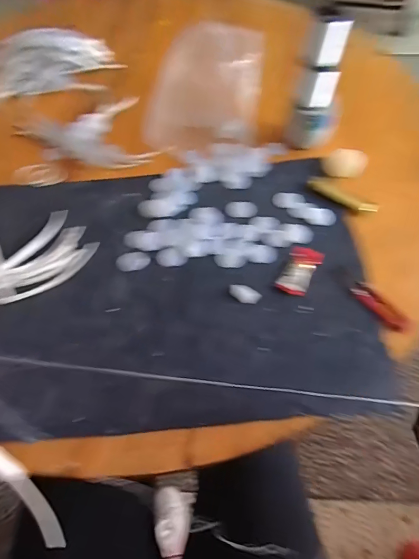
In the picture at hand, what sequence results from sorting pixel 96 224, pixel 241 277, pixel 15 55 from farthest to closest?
1. pixel 15 55
2. pixel 96 224
3. pixel 241 277

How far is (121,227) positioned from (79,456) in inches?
10.65

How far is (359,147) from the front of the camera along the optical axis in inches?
22.04

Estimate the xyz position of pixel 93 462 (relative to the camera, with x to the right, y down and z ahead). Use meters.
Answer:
(-0.110, 0.173, 0.368)

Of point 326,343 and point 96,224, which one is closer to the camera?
point 326,343

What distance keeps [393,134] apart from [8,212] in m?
0.561

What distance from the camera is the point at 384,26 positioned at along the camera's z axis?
205.2cm

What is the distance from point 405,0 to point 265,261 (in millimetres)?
2244

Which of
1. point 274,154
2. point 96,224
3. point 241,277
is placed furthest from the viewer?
point 274,154

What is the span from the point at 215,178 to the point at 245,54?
22.0 centimetres

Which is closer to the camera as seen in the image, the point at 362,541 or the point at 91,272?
the point at 91,272

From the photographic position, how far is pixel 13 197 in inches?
21.50

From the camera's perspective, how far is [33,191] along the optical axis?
557mm

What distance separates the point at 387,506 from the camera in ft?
3.003

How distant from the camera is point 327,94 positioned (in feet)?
1.695

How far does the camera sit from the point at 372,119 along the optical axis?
0.590 m

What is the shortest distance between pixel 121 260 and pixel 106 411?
177mm

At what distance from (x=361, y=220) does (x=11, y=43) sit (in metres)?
0.603

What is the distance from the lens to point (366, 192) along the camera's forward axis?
51.3 cm

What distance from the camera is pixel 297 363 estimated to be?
40.4 centimetres

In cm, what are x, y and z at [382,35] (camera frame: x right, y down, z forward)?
(92.7, -130.9, 207.9)

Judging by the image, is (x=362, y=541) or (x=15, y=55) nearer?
(x=15, y=55)

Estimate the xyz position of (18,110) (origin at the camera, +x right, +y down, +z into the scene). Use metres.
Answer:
(-0.319, -0.283, 0.649)
